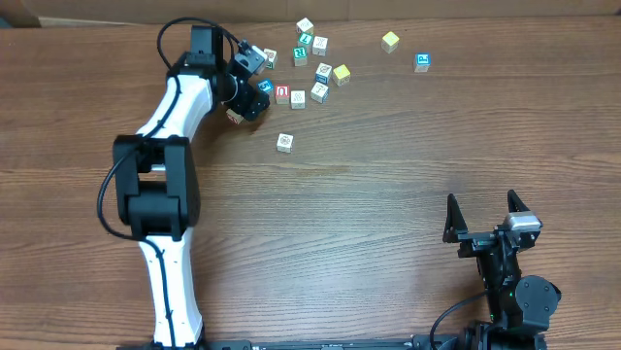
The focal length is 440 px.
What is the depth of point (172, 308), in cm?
64.0
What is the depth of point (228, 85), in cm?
85.0
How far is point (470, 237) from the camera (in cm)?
68.2
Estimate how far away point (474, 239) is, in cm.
68.1
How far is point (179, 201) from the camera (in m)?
0.569
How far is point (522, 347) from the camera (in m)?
0.630
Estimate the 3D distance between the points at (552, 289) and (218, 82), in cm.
59.4
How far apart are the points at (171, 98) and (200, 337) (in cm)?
37.4
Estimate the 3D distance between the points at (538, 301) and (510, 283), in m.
0.045
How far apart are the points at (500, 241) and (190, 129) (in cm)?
49.9
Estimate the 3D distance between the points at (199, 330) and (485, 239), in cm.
46.9
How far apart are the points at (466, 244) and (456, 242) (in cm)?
2.9
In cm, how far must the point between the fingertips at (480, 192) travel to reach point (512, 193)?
5.0
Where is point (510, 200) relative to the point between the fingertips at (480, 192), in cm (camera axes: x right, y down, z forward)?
5.0, 1.3, -0.2
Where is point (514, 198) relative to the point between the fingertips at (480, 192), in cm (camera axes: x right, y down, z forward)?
4.9, 0.9, -1.7
